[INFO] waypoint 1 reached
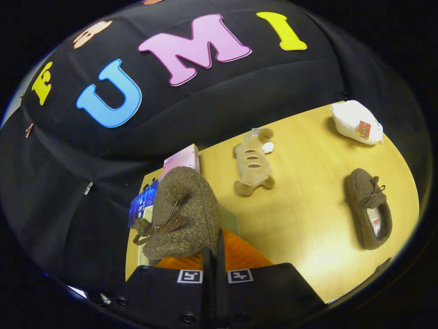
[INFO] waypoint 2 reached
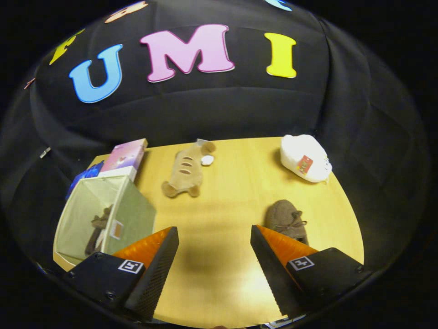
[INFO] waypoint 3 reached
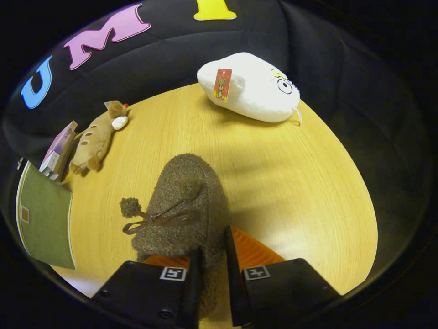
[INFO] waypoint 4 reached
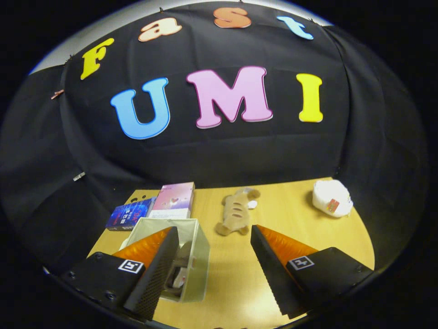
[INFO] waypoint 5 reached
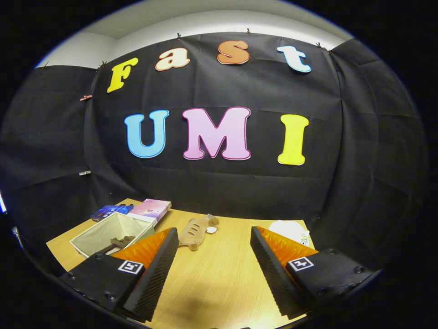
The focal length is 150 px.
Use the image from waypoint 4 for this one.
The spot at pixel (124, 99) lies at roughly 58.4 centimeters from the camera.
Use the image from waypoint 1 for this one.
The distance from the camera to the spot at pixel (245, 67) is 46.7 centimeters.
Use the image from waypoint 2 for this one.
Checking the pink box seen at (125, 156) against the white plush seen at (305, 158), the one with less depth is the white plush.
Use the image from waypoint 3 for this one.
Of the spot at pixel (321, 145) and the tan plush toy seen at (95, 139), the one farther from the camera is the tan plush toy seen at (95, 139).
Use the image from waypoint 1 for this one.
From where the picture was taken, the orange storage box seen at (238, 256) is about 8.5 centimeters away.
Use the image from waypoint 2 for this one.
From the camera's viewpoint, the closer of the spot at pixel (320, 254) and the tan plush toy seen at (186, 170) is the spot at pixel (320, 254).
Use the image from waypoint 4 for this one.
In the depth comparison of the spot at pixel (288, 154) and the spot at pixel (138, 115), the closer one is the spot at pixel (138, 115).
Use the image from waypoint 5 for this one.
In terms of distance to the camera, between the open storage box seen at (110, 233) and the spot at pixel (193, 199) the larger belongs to the spot at pixel (193, 199).
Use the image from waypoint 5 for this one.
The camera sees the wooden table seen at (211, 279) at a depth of 33.3 centimeters.
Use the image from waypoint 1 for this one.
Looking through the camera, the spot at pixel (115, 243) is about 67.0 centimeters away.
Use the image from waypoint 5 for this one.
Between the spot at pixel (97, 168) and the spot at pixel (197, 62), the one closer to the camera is the spot at pixel (197, 62).
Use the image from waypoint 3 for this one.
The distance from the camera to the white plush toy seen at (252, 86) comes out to 17.8 centimeters.
